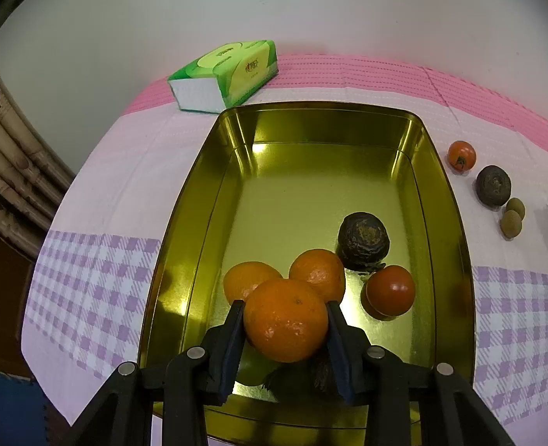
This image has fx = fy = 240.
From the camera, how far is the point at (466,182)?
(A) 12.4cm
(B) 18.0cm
(B) 18.0cm
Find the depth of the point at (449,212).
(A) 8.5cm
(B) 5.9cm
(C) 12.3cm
(C) 12.3cm
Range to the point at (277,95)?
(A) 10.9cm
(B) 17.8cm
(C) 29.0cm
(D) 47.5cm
(C) 29.0cm
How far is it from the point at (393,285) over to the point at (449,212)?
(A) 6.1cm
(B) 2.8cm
(A) 6.1cm
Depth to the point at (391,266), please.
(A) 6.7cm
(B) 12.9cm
(B) 12.9cm
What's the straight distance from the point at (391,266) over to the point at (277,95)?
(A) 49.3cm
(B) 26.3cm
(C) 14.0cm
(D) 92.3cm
(B) 26.3cm
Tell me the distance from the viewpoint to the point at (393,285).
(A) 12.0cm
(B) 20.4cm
(A) 12.0cm
